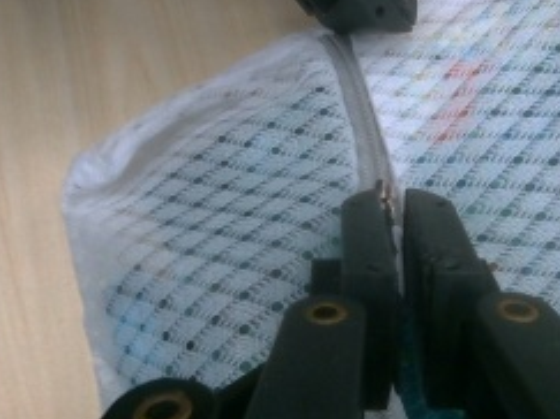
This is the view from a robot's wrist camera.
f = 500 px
- How far from the camera would you say the zipper near (360, 116) is (centimetres)? Just the number.
= 13.0
- Range to the spot at pixel (252, 256) (centimetres)? Just the number.
= 11.0
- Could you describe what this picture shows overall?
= A white mesh bag lies on a light wood-grain surface, with a grey zipper running down it. A black gripper reaches in from the bottom with its fingertips at the zipper, and part of another black object shows at the top edge. Hints of blue and red show faintly through the mesh.
- The spot at pixel (436, 162) is how far from the camera (centimetres)? Just the number.
= 12.6
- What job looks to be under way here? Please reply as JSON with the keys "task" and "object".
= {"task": "working the zipper open or closed", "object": "white mesh bag"}
- What distance is there between the zipper near (360, 116) and the spot at pixel (482, 54) (centimetres)? Just the number.
= 3.7
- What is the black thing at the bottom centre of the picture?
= It is a black two-fingered gripper with brass-coloured rings at its joints.
